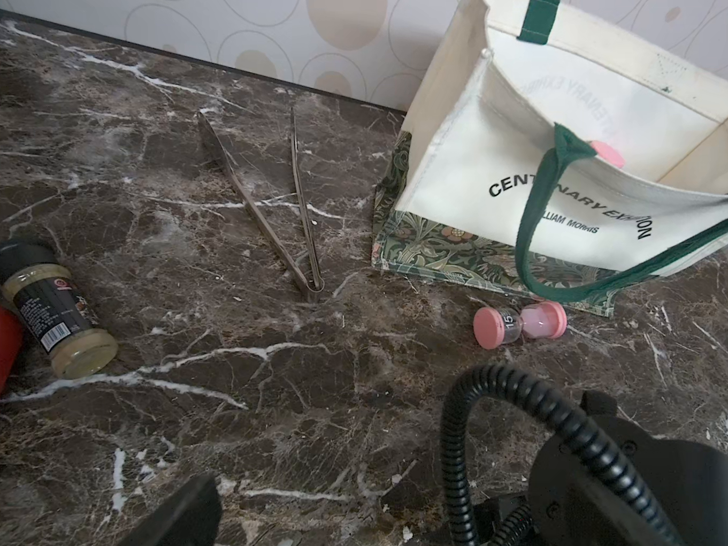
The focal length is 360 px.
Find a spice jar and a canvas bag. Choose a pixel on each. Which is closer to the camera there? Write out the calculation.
Spice jar: at (39, 288), depth ≈ 26.4 cm
Canvas bag: at (503, 210), depth ≈ 34.2 cm
Depths: 26.4 < 34.2
Closer: spice jar
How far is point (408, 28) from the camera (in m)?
0.50
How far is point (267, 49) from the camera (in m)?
0.50
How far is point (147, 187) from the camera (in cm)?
36.9
